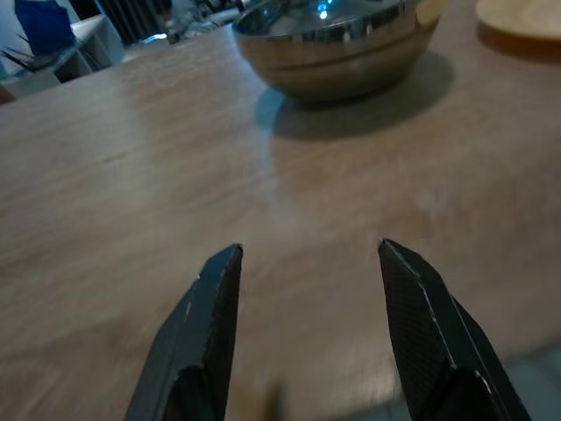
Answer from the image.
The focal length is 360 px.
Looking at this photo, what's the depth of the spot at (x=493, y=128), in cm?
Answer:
21.7 centimeters
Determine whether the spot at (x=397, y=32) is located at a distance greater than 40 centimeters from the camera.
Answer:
No
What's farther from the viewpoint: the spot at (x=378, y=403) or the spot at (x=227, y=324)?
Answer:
The spot at (x=378, y=403)
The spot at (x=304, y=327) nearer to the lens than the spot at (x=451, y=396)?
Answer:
No
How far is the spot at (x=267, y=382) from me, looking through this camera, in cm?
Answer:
14.1 centimeters
